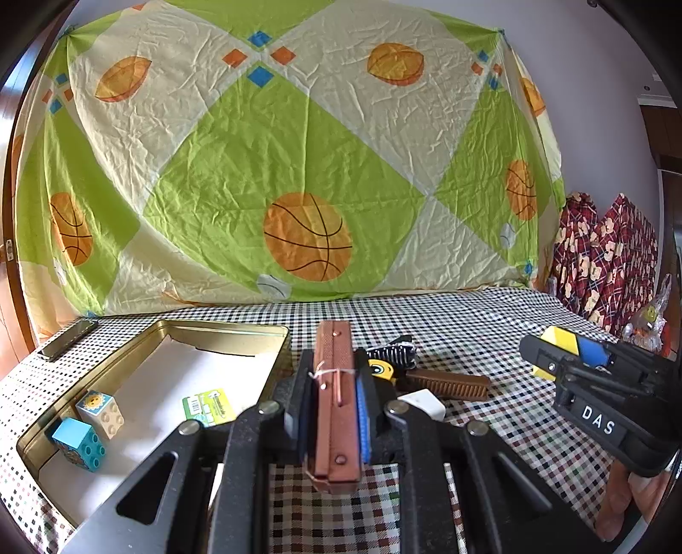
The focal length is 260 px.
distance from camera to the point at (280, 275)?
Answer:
around 45.9 cm
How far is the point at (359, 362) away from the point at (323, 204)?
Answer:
around 36.9 cm
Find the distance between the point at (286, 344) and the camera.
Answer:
around 26.6 cm
